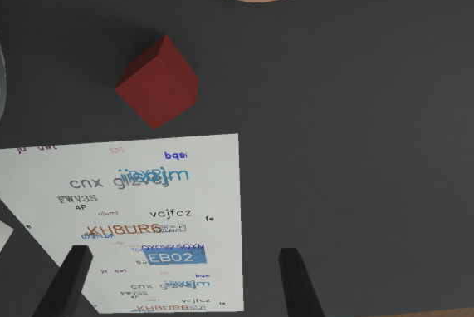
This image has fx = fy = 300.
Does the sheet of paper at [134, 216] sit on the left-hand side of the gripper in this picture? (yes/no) Yes
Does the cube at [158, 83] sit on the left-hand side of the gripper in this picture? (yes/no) Yes
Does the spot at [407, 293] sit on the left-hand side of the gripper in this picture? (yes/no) No
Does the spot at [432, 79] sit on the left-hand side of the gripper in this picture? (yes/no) No
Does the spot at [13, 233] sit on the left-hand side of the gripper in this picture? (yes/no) Yes
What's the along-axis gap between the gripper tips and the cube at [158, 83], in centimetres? 8 centimetres
